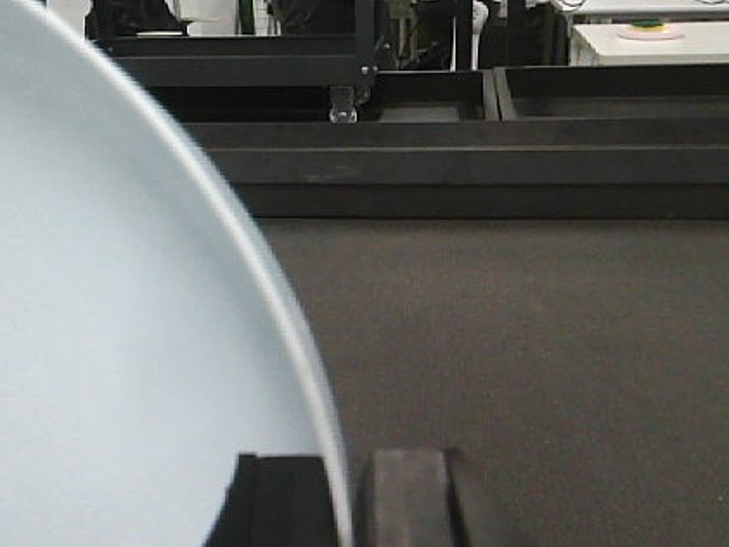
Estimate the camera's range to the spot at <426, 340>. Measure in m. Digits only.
0.769
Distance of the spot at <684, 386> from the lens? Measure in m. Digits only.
0.690
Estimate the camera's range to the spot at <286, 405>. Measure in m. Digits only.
0.133
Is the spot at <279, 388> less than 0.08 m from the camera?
no
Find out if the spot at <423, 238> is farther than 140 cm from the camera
no
